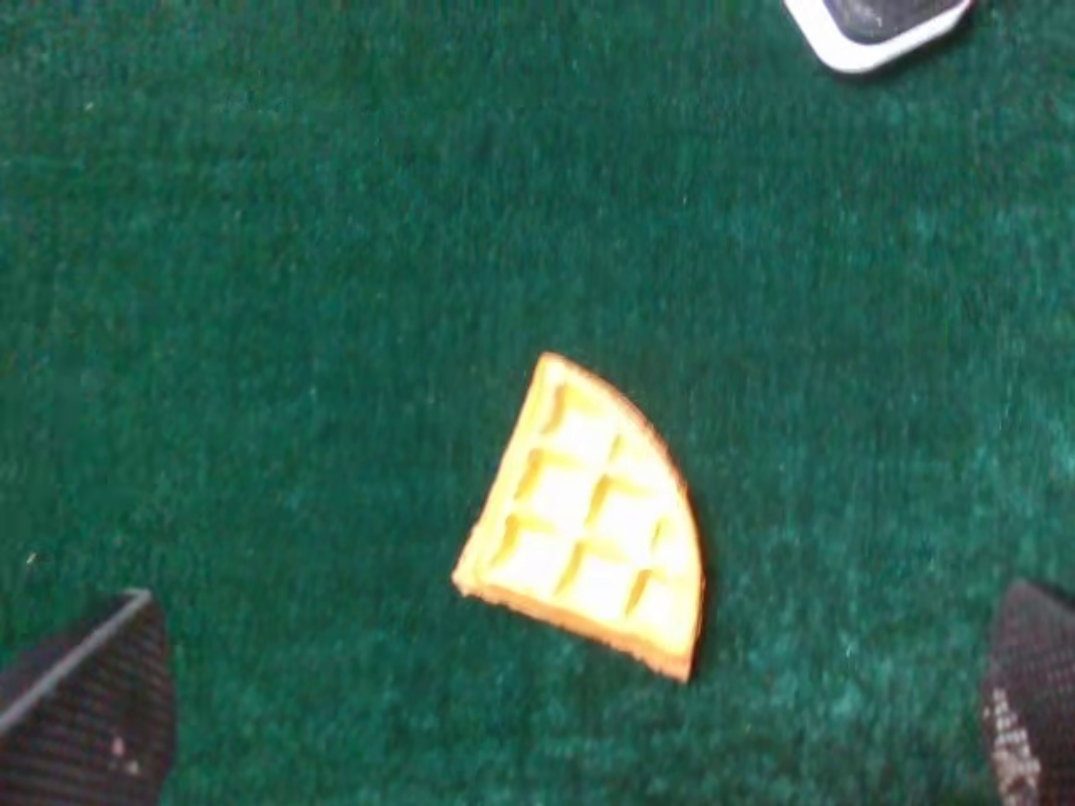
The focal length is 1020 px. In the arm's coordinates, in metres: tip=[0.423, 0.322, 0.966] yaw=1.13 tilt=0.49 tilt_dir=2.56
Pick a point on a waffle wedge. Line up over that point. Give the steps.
Waffle wedge: pixel (588, 523)
Where the gripper would land: (506, 552)
Error right in the image ~ 0.027 m
Error up in the image ~ 0.009 m
Image right, in the arm's axes = (cos(yaw), sin(yaw)) = (cos(1.13), sin(1.13)) = (0.427, 0.904)
Image up, in the arm's axes = (-sin(yaw), cos(yaw)) = (-0.904, 0.427)
Move = error right * image right + error up * image up = 0.027 * (0.427, 0.904) + 0.009 * (-0.904, 0.427) = (0.003, 0.028) m
Target = tip + move = (0.423, 0.322) + (0.003, 0.028) = (0.426, 0.350) m
Distance to move = sqrt(0.003**2 + 0.028**2) = 0.028 m
Lined up before the move (within 0.02 m)? 0.028 >= 0.02, so no
